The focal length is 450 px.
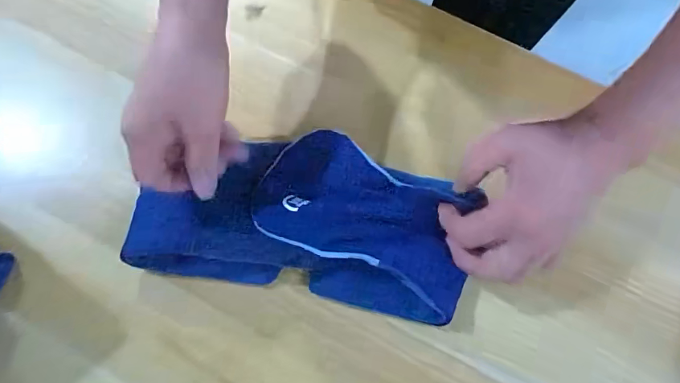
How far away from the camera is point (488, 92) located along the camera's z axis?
0.418 meters

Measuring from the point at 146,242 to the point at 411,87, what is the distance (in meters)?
0.273

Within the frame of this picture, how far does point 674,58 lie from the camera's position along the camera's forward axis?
0.968 feet

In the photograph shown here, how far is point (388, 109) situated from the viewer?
1.410 ft

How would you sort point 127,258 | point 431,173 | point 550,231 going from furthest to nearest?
point 431,173 > point 127,258 > point 550,231

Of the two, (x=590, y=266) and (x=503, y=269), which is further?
(x=590, y=266)

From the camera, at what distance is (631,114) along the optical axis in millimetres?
308

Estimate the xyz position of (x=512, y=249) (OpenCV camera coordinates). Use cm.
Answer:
(12.8, 4.3, 33.5)

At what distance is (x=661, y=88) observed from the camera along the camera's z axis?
30.0 centimetres

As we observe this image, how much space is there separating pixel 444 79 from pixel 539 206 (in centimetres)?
16.1

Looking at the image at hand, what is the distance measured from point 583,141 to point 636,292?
0.155 meters

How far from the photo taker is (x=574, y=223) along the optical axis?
1.079 feet

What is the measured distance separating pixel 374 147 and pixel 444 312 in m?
0.162

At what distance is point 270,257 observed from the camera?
379 mm

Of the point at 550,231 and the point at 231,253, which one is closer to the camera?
the point at 550,231

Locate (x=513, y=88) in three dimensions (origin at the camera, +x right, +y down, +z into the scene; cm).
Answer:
(15.9, -9.5, 41.3)

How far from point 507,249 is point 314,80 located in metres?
0.235

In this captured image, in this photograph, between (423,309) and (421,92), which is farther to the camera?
(421,92)

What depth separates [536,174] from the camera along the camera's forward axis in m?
0.321

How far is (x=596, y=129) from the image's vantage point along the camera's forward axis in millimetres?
314

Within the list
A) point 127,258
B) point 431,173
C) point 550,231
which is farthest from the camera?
point 431,173

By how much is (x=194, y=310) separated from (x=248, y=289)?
0.156ft

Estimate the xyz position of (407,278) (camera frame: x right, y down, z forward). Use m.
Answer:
(0.056, 0.072, 0.371)
